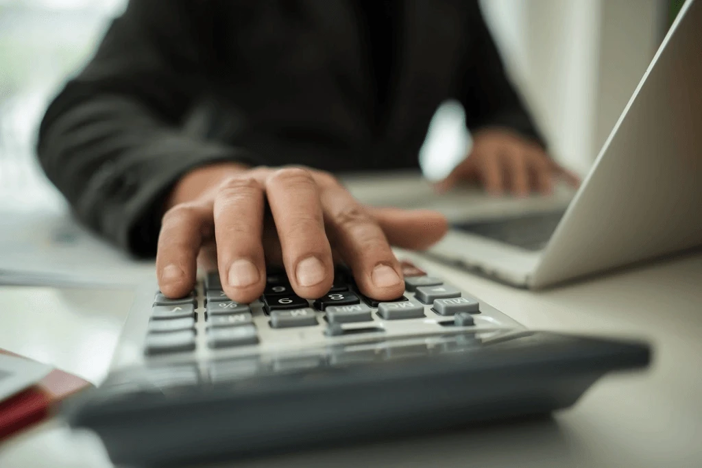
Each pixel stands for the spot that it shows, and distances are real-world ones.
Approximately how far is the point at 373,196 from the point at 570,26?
1200mm

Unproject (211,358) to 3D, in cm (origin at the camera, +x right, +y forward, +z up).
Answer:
(-5, 20, -5)

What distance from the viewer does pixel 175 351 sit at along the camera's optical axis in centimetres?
21

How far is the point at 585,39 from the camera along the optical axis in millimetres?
1505

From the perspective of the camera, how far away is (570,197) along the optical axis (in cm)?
74

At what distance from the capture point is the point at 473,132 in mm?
1043

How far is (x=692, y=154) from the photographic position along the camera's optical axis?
1.06 ft

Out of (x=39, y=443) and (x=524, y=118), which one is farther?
(x=524, y=118)

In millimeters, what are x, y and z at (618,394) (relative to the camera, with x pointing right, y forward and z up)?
(116, 234, -70)

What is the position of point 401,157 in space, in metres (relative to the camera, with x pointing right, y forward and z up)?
(0.09, 0.99, 0.14)

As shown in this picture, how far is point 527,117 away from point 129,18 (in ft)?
2.26

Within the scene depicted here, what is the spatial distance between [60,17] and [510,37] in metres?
1.49

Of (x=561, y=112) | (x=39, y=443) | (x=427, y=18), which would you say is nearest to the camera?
(x=39, y=443)

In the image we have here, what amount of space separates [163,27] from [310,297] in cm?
65

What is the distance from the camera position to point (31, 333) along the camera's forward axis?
31 centimetres

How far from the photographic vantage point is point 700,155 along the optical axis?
33cm

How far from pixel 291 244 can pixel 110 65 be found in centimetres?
53

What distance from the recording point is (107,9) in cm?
180

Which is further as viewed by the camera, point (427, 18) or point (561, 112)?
point (561, 112)

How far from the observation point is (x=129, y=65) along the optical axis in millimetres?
696

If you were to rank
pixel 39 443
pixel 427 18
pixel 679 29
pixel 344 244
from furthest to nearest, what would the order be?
pixel 427 18 → pixel 344 244 → pixel 679 29 → pixel 39 443

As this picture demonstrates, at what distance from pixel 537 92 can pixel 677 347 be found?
1603mm

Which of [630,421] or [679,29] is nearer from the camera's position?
[630,421]
